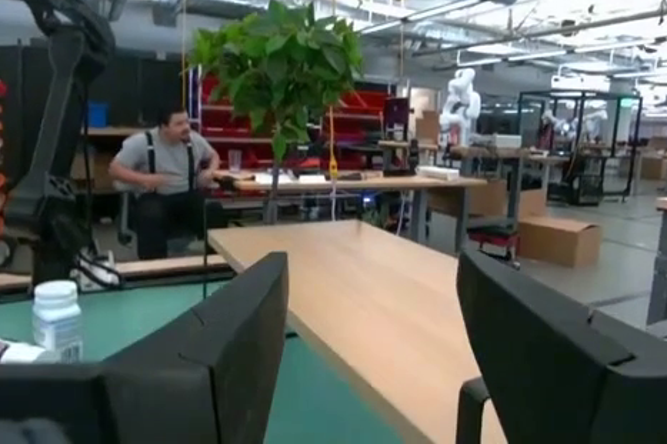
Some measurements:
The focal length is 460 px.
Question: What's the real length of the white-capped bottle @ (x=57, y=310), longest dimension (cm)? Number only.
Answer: 7.3

